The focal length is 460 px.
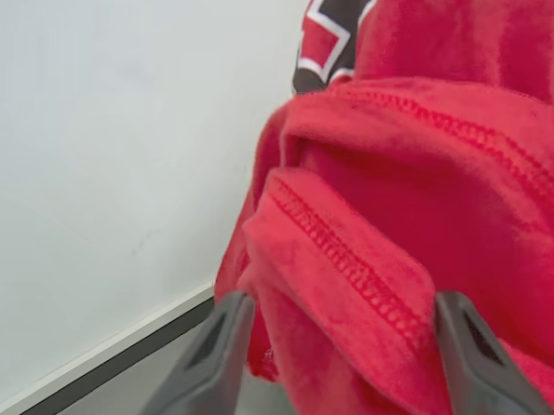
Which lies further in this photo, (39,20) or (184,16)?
(184,16)

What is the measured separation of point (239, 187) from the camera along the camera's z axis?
2.636 ft

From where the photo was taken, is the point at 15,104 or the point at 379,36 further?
the point at 15,104

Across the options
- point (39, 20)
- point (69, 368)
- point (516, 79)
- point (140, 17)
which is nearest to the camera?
point (516, 79)

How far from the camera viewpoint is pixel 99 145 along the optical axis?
2.048 feet

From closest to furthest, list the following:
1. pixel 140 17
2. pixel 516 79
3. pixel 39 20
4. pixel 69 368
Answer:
pixel 516 79 < pixel 39 20 < pixel 140 17 < pixel 69 368

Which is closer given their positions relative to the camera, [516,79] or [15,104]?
[516,79]

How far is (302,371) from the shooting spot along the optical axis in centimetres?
12.6

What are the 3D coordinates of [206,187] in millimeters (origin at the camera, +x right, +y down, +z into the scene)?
(-111, -30, 759)

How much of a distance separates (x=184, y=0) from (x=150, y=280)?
0.41 meters

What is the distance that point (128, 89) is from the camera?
627 mm

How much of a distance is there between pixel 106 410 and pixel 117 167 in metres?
0.38

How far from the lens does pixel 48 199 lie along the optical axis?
1.980 ft

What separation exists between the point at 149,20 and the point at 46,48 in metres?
0.13

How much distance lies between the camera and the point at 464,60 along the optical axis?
130 millimetres

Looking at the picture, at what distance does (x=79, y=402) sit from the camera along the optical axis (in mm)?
718

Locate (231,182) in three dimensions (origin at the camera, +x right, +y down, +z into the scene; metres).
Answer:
(-0.073, -0.040, 0.789)

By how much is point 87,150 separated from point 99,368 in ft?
1.12

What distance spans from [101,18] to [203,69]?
148mm

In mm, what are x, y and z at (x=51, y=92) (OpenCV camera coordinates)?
(-255, -129, 570)

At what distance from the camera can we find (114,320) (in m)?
0.72

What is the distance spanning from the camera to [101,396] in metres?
0.73

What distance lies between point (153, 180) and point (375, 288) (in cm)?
62.1
